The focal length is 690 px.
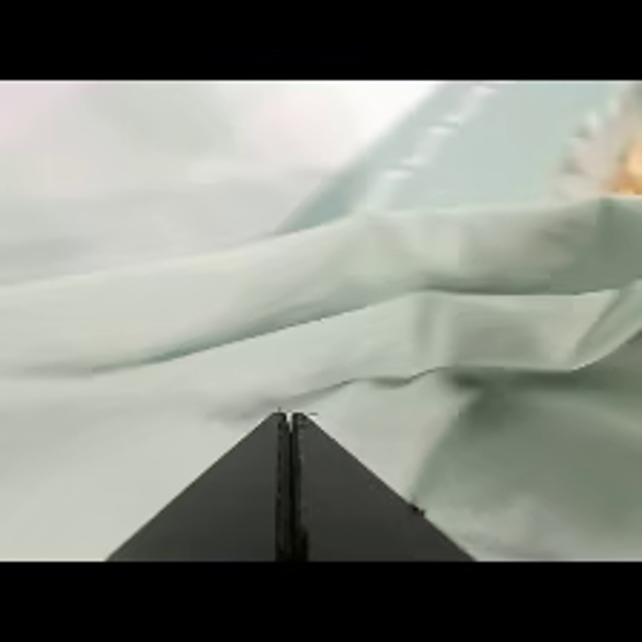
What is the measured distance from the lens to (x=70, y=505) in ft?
0.831

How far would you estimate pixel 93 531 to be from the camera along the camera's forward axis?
260 millimetres

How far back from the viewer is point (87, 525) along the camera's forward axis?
0.848 ft

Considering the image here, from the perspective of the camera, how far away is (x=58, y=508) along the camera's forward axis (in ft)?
0.823

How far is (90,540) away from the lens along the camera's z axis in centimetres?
26.0

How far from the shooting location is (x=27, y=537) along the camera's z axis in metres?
0.246

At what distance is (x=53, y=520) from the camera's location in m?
0.250
